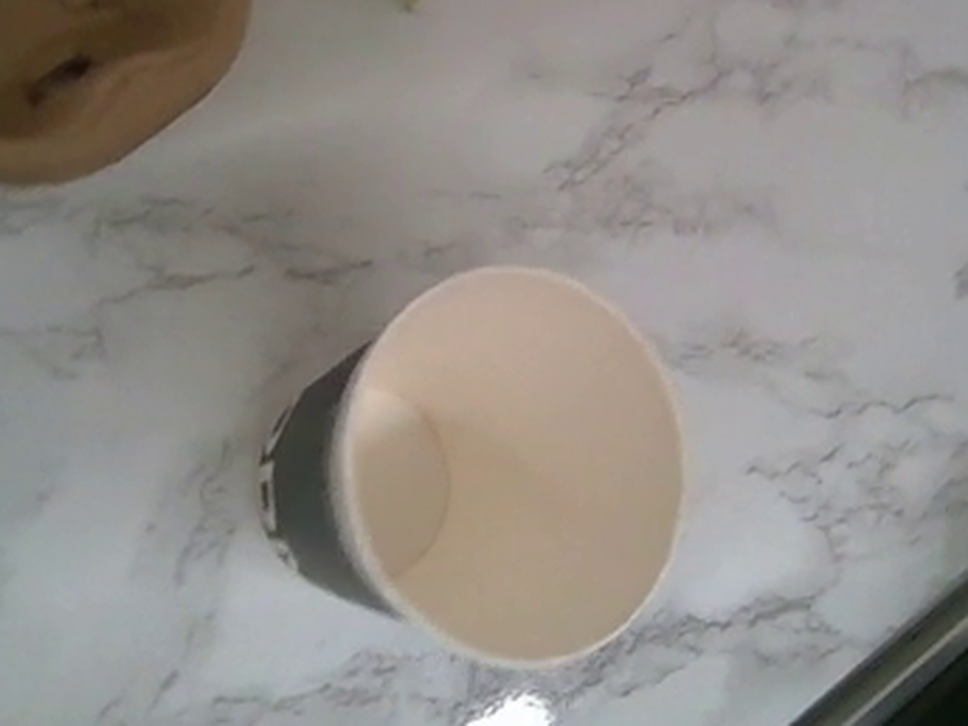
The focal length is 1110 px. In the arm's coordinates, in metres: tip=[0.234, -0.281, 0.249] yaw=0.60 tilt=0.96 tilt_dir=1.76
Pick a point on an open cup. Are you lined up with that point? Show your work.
Open cup: pixel (510, 451)
Where the gripper would land, going straight down: (62, 569)
Error right in the picture ≈ 0.114 m
Error up in the picture ≈ 0.035 m
Picture right, in the arm's axes = (cos(yaw), sin(yaw)) = (cos(0.60), sin(0.60)) = (0.825, 0.565)
Picture up, in the arm's axes = (-sin(yaw), cos(yaw)) = (-0.565, 0.825)
Move = error right × picture right + error up × picture up = 0.114 × (0.825, 0.565) + 0.035 × (-0.565, 0.825) = (0.074, 0.093) m
New position = tip + move = (0.234, -0.281) + (0.074, 0.093) = (0.308, -0.188) m
Distance to move = √(0.074² + 0.093²) = 0.119 m
Lined up (within 0.02 m)? 0.119 ≥ 0.02, so no
